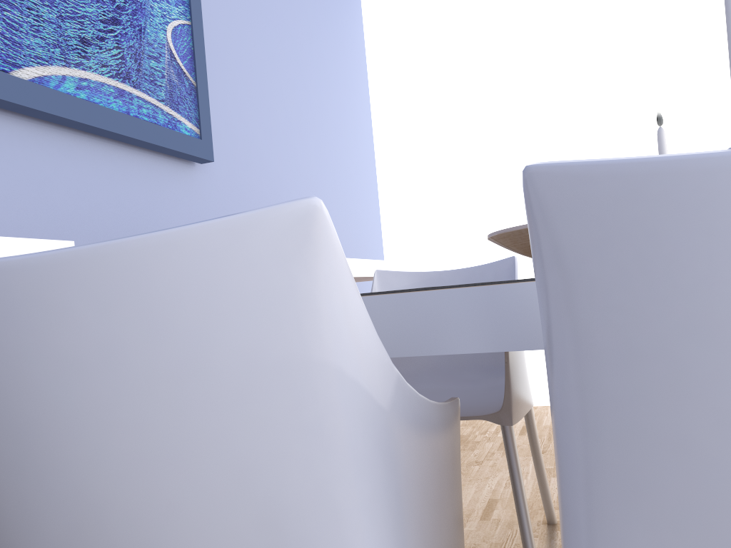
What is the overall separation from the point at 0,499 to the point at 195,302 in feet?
0.83

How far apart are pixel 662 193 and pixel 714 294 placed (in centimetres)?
6

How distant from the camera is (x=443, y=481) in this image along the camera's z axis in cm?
64

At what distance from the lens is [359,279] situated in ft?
8.11

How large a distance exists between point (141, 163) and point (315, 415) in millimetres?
1570

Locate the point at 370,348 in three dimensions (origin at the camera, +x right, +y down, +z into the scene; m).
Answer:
(0.00, 0.06, 0.49)

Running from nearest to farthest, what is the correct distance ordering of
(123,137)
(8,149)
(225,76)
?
1. (8,149)
2. (123,137)
3. (225,76)

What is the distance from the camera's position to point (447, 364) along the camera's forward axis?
1888 mm

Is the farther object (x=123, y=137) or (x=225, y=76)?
(x=225, y=76)

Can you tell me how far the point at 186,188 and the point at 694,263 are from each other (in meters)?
1.88

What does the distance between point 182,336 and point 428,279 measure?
1573 millimetres

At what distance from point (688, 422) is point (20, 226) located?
4.75 feet

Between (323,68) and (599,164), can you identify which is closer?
(599,164)

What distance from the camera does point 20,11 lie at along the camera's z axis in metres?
1.39

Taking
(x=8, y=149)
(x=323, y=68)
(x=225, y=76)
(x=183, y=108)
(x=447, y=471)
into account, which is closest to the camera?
(x=447, y=471)

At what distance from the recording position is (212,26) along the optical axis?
227cm

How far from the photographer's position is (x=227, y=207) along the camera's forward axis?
2.25m

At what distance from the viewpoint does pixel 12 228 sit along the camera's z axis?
140 cm

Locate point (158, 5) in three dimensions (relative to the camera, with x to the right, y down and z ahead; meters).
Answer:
(-0.61, -0.79, 1.87)

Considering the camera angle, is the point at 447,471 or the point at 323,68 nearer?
the point at 447,471

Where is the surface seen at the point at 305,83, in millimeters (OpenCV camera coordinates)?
(-286, -902, 3002)

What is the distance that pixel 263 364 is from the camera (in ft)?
1.45

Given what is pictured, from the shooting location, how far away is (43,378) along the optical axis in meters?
0.46
